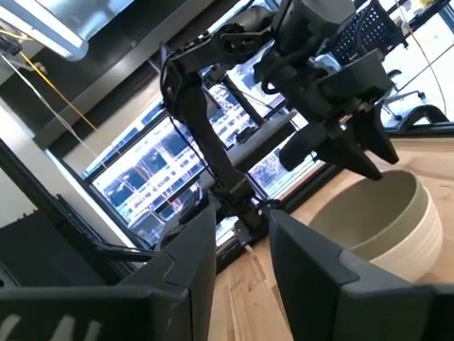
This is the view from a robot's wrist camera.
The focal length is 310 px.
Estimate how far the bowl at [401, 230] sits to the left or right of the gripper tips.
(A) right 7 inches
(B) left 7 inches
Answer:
A
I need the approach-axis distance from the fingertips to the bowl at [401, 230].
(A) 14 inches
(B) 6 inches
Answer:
B
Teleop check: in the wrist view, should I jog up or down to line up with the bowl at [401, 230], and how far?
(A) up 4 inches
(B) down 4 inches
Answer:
B
